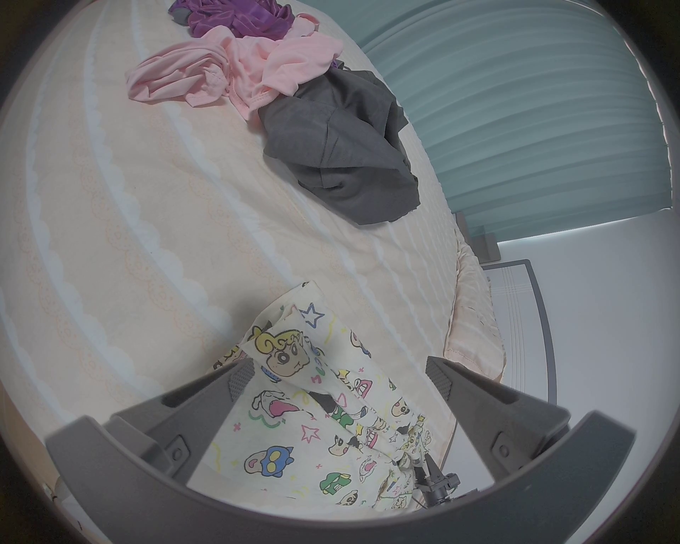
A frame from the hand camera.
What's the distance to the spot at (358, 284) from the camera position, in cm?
Roughly 25 centimeters from the viewpoint.
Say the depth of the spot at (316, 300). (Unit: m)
Depth: 0.18 meters.
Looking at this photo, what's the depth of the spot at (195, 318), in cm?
The camera is 12 centimeters from the spot at (195, 318).
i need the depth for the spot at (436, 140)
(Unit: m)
The depth is 1.00 meters.
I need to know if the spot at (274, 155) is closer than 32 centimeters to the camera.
Yes.
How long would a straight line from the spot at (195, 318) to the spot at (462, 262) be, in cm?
Approximately 99 centimeters.
